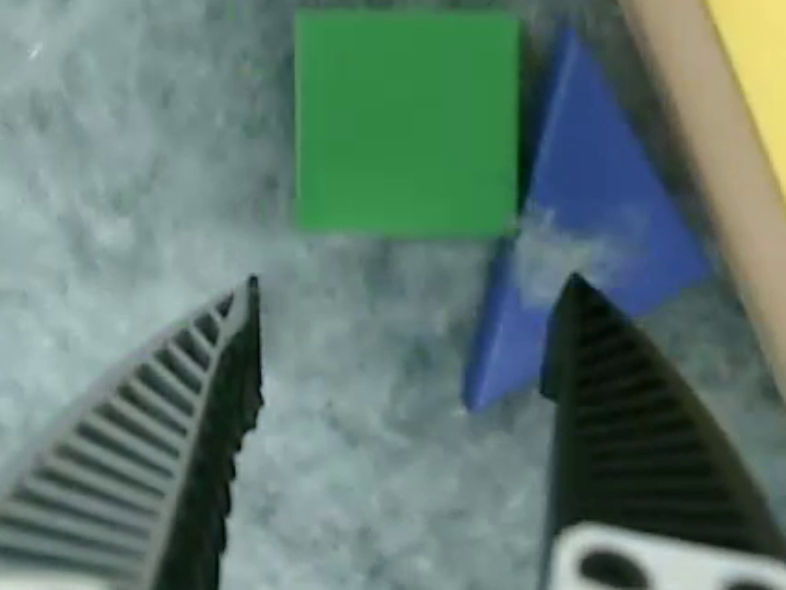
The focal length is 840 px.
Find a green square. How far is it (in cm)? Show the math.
Pixel: (405, 95)
Endpoints: (406, 12), (406, 234)
Size in pixels = 234 - 12 = 222 px
True size ≈ 3.5 cm
Depth = focal length × true size / size in pixels = 840 × 3.5 / 222 = 13.2 cm
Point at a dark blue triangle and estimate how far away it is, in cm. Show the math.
Pixel: (603, 221)
Endpoints: (523, 219), (709, 270)
Size in pixels = √((709 - 523)² + (270 - 219)²) = 193 px
True size ≈ 3.2 cm
Depth = focal length × true size / size in pixels = 840 × 3.2 / 193 = 13.9 cm
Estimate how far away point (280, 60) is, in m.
0.143
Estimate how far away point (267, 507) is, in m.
0.163
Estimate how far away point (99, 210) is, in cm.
15.0
